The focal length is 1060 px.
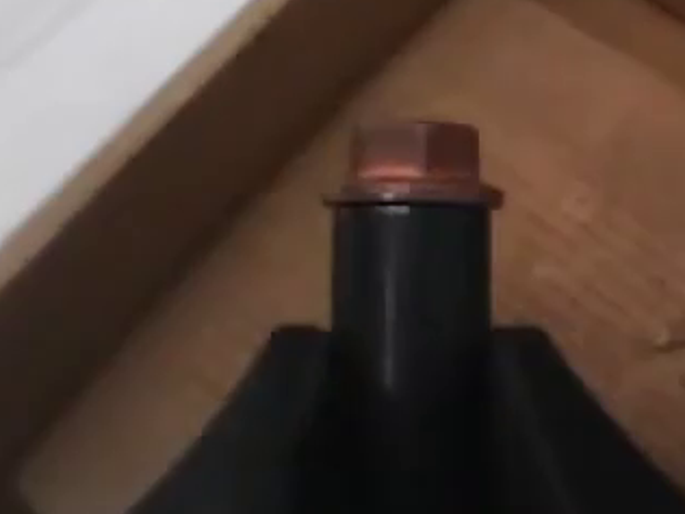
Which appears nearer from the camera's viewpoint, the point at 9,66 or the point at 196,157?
the point at 196,157

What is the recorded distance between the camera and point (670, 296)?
0.662ft

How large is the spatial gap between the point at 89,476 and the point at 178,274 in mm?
38

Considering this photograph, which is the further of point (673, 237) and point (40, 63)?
point (40, 63)

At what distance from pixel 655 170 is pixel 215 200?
8.8cm

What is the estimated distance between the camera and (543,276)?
204mm

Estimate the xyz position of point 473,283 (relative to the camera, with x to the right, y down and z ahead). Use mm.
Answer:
(15, 3, 121)

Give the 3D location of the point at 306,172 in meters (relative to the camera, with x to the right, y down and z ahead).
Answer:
(-0.007, -0.017, 0.214)

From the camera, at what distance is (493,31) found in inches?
8.89

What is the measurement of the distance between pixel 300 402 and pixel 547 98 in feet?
0.45

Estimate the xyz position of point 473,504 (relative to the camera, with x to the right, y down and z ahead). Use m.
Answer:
(0.014, 0.026, 0.117)

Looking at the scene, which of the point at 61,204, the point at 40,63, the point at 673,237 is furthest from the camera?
the point at 40,63

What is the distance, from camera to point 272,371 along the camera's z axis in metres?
0.10

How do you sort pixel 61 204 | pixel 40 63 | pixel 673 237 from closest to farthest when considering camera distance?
1. pixel 61 204
2. pixel 673 237
3. pixel 40 63

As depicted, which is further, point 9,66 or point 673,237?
point 9,66

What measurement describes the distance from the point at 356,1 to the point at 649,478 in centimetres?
13.6

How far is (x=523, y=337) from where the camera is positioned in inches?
4.45

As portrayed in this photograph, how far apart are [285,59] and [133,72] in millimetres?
45

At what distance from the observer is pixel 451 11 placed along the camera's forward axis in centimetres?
22.8

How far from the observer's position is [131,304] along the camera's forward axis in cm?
19.8

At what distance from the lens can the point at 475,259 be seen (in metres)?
0.12

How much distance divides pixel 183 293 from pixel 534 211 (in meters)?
0.07

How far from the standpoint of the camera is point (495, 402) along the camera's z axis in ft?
0.35
